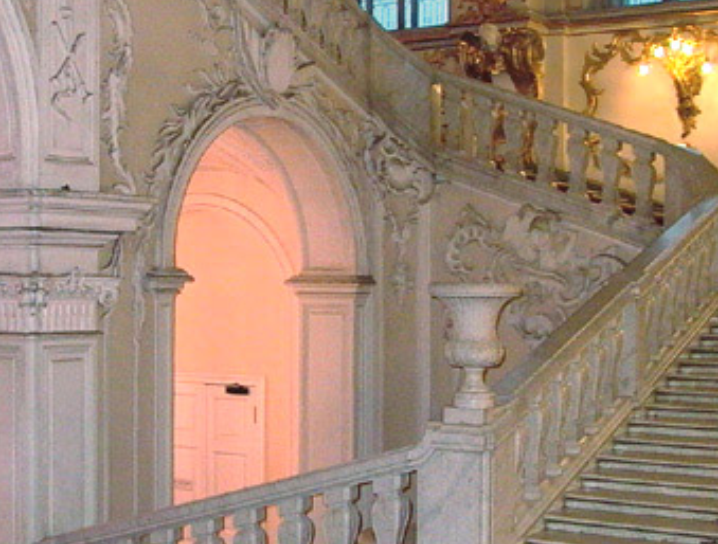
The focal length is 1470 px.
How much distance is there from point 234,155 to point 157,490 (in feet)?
9.96

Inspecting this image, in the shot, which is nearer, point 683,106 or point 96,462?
point 96,462

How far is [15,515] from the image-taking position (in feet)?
27.1

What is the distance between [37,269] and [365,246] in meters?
3.54

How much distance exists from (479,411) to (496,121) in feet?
15.8

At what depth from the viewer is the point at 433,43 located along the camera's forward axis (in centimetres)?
1495

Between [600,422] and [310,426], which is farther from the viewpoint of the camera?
[310,426]

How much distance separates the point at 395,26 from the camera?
15615mm

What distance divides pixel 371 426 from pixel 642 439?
10.4 ft

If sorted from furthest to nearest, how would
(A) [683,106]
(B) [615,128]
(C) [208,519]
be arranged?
(A) [683,106] → (B) [615,128] → (C) [208,519]

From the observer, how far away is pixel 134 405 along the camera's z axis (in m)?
8.89

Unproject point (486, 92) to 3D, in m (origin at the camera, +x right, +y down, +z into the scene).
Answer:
(0.99, -1.41, 11.57)

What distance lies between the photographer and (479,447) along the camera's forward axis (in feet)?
23.6

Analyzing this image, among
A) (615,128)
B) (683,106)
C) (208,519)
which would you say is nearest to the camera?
(208,519)

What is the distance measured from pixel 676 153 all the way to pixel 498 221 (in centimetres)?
140

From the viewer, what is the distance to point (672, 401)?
8.97 meters

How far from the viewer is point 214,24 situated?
9.55 metres

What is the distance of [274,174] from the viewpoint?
36.0 feet

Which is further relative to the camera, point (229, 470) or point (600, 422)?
point (229, 470)

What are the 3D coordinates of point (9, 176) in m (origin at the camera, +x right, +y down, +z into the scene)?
(-1.96, -0.53, 8.15)

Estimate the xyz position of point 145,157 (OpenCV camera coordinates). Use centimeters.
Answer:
(-131, -70, 893)

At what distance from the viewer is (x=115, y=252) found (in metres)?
8.66

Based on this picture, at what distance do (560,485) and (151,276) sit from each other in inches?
110
